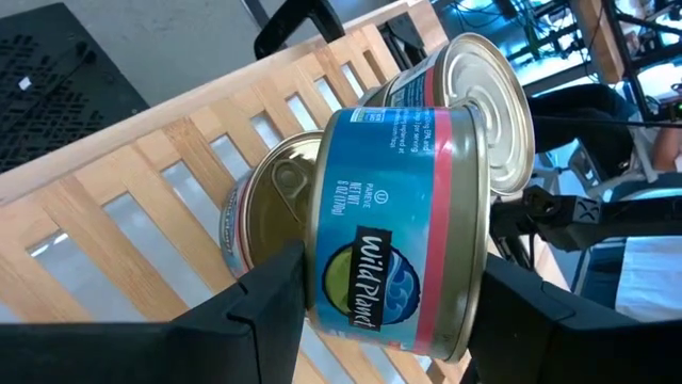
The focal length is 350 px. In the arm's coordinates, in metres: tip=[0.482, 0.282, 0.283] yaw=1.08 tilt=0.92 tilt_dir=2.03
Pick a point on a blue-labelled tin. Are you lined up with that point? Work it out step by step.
Blue-labelled tin: at (394, 235)
Going straight down, the gripper lands at: (376, 255)
Error right in the image ≈ -0.016 m (as if seen from straight overhead; perspective puts the point's pixel right of the landing spot)
Error up in the image ≈ 0.000 m
Image right, in the arm's axes = (cos(yaw), sin(yaw)) = (cos(1.08), sin(1.08)) = (0.471, 0.882)
Image up, in the arm's axes = (-sin(yaw), cos(yaw)) = (-0.882, 0.471)
Move = error right * image right + error up * image up = -0.016 * (0.471, 0.882) + 0.000 * (-0.882, 0.471) = (-0.008, -0.014) m
Goal = tip + move = (0.482, 0.282) + (-0.008, -0.014) = (0.474, 0.268) m
Length of the move = sqrt((-0.008)^2 + (-0.014)^2) = 0.016 m
Lined up (within 0.02 m)? 0.016 < 0.02, so yes
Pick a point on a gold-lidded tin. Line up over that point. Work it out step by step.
Gold-lidded tin: at (266, 197)
Going straight down, the gripper lands at: (376, 255)
Error right in the image ≈ -0.021 m
Error up in the image ≈ 0.027 m
Image right, in the arm's axes = (cos(yaw), sin(yaw)) = (cos(1.08), sin(1.08)) = (0.471, 0.882)
Image up, in the arm's axes = (-sin(yaw), cos(yaw)) = (-0.882, 0.471)
Move = error right * image right + error up * image up = -0.021 * (0.471, 0.882) + 0.027 * (-0.882, 0.471) = (-0.034, -0.006) m
Goal = tip + move = (0.482, 0.282) + (-0.034, -0.006) = (0.448, 0.276) m
Length of the move = sqrt((-0.034)^2 + (-0.006)^2) = 0.035 m
Already lined up (within 0.02 m)? 0.035 >= 0.02, so no
